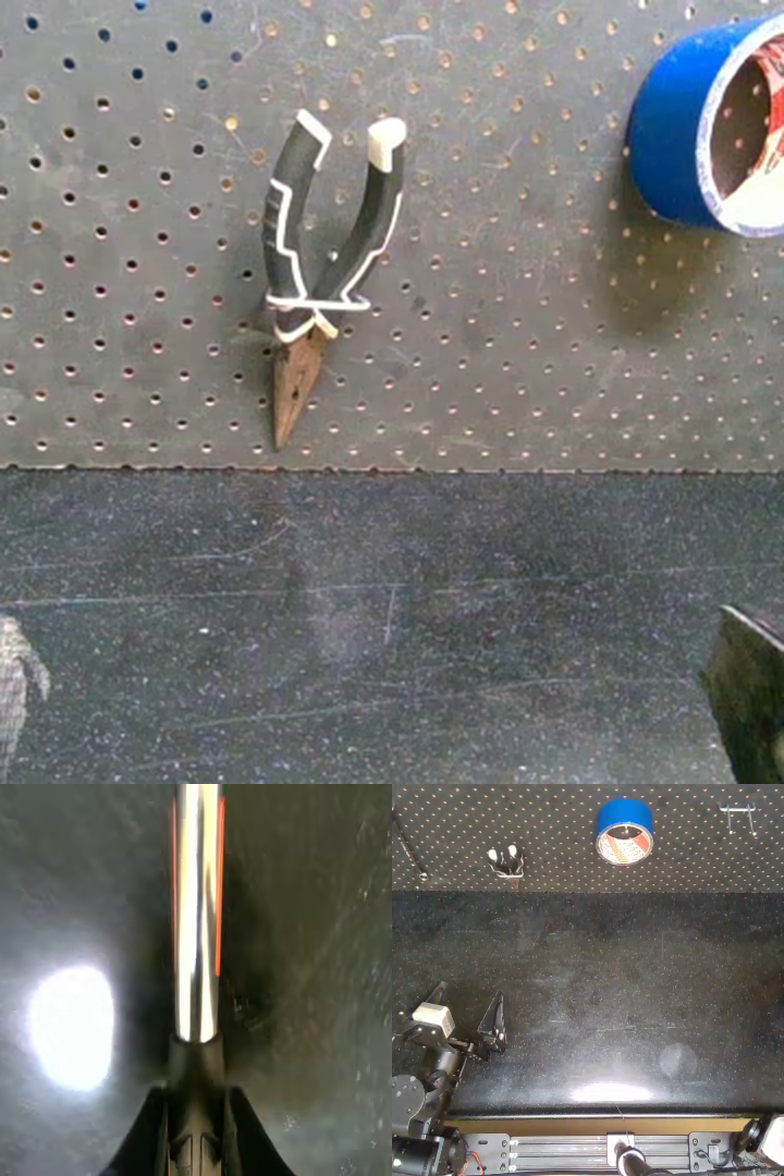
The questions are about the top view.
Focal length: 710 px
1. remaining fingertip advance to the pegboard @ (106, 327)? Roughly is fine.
9 inches
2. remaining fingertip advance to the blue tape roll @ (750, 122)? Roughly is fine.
12 inches
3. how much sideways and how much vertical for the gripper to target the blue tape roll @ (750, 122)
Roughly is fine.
Right 7 inches; up 2 inches
